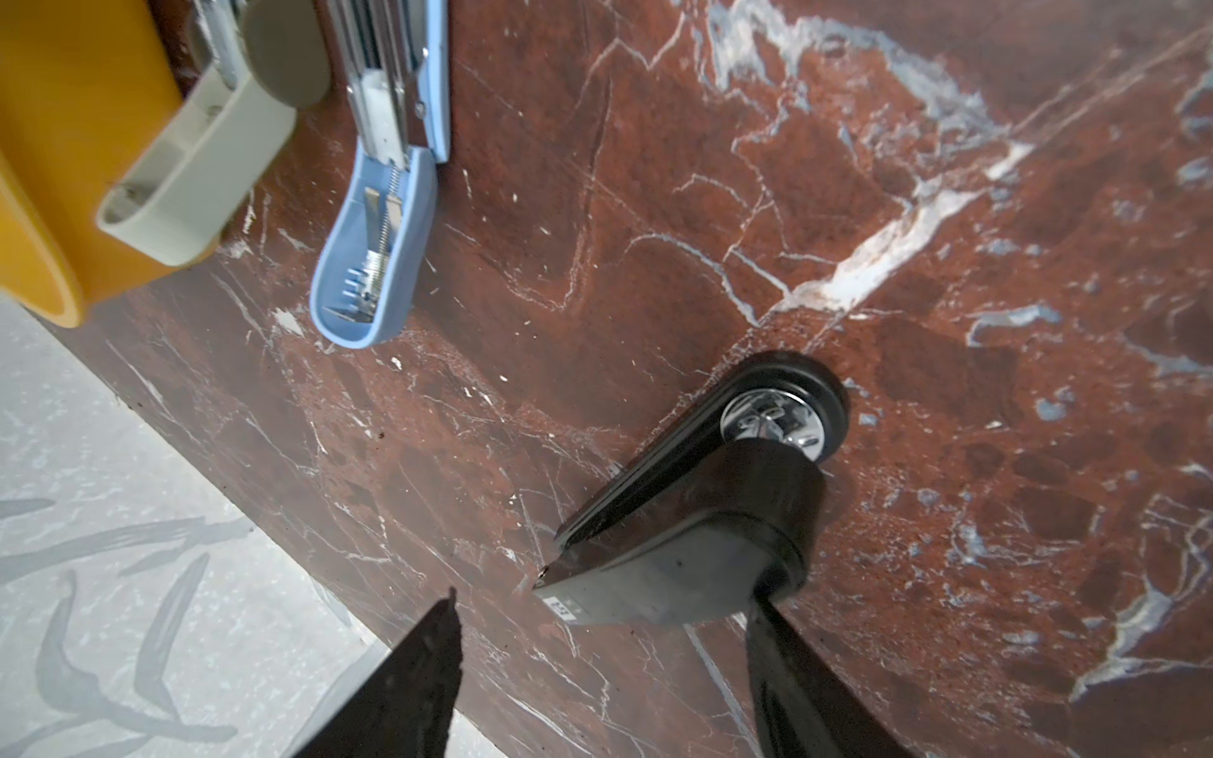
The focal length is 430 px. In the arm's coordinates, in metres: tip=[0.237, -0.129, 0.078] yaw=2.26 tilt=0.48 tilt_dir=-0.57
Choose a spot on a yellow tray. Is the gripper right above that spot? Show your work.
Yellow tray: at (98, 85)
Going straight down, the gripper lands at: (637, 542)
Error right in the picture ≈ -0.217 m
Error up in the picture ≈ 0.088 m
Picture right, in the arm's axes = (cos(yaw), sin(yaw)) = (cos(2.26), sin(2.26)) = (-0.636, 0.772)
Picture up, in the arm's axes = (-sin(yaw), cos(yaw)) = (-0.772, -0.636)
Move = error right × picture right + error up × picture up = -0.217 × (-0.636, 0.772) + 0.088 × (-0.772, -0.636) = (0.070, -0.223) m
New position = tip + move = (0.237, -0.129) + (0.070, -0.223) = (0.307, -0.352) m
Length of the move = √(0.070² + (-0.223)²) = 0.234 m
Lined up (within 0.02 m)? 0.234 ≥ 0.02, so no
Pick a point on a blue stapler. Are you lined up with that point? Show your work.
Blue stapler: at (389, 33)
Going straight down, the gripper lands at: (637, 542)
Error right in the picture ≈ -0.086 m
Error up in the picture ≈ 0.101 m
Picture right, in the arm's axes = (cos(yaw), sin(yaw)) = (cos(2.26), sin(2.26)) = (-0.636, 0.772)
Picture up, in the arm's axes = (-sin(yaw), cos(yaw)) = (-0.772, -0.636)
Move = error right × picture right + error up × picture up = -0.086 × (-0.636, 0.772) + 0.101 × (-0.772, -0.636) = (-0.023, -0.131) m
New position = tip + move = (0.237, -0.129) + (-0.023, -0.131) = (0.214, -0.260) m
Length of the move = √((-0.023)² + (-0.131)²) = 0.133 m
Lined up (within 0.02 m)? 0.133 ≥ 0.02, so no
